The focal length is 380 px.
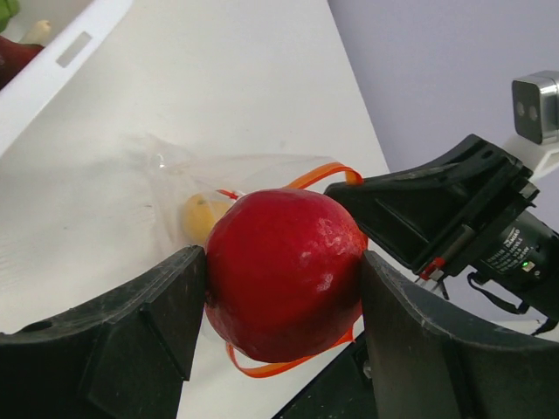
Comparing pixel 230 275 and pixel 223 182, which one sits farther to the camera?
pixel 223 182

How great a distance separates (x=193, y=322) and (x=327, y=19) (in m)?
0.869

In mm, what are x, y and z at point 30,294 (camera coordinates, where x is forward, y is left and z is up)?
(341, 221, -76)

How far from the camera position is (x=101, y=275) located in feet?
1.266

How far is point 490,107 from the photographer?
739mm

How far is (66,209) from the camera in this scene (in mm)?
380

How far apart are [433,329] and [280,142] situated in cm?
57.4

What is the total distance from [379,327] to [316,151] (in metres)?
0.603

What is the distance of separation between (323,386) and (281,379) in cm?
8.6

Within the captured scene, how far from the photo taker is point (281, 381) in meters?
0.509

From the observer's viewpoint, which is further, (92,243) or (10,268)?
(92,243)

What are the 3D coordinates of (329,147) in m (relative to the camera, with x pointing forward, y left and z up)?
(0.726, -0.097, 0.118)

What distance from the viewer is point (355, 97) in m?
0.851

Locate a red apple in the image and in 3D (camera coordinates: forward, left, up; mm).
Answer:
(286, 271), at (132, -2, -21)

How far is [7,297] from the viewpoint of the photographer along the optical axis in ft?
1.081

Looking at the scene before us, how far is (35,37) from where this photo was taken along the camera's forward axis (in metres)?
0.343

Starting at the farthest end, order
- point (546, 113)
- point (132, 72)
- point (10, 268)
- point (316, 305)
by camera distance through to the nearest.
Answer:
1. point (132, 72)
2. point (10, 268)
3. point (546, 113)
4. point (316, 305)

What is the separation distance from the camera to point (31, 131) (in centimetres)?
37.6
